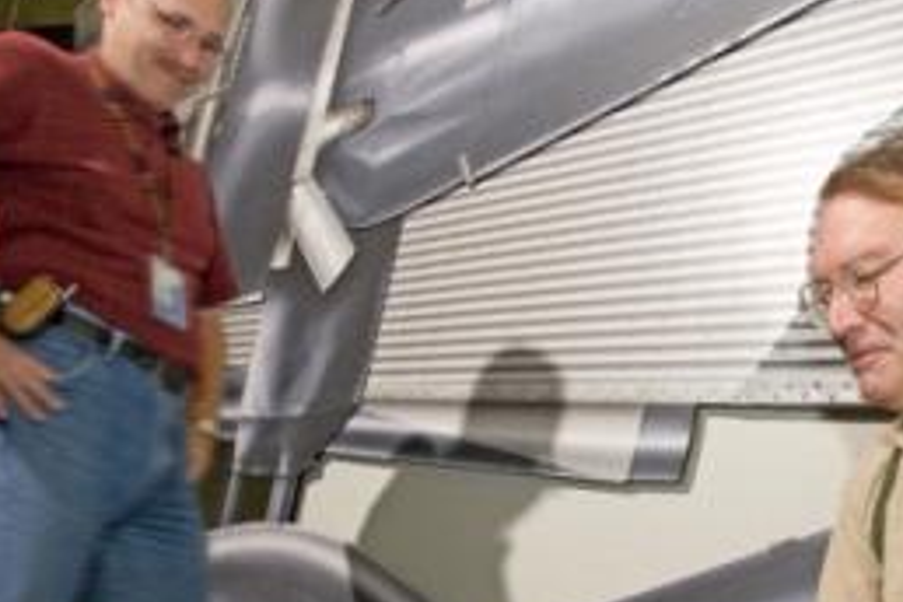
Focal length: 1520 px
Q: Give an estimate of the distance between the standing man at <61, 484> and the lanyard at <141, 162>. Tell me briefly.
A: approx 52 cm
